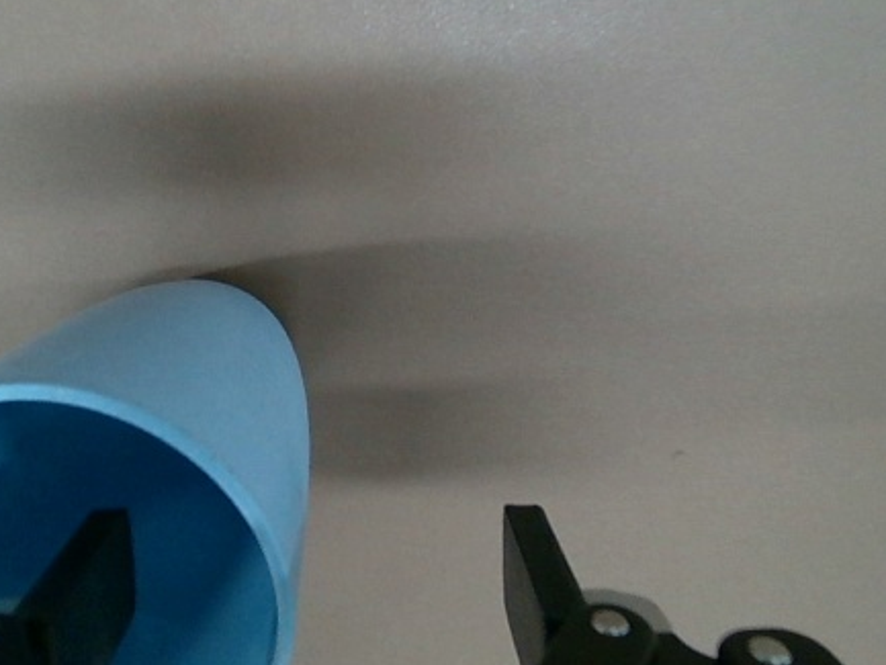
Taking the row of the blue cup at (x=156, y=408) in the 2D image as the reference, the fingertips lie below it.
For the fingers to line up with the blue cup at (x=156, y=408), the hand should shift 2.5 centimeters left.
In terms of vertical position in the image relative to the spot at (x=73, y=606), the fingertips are further up.
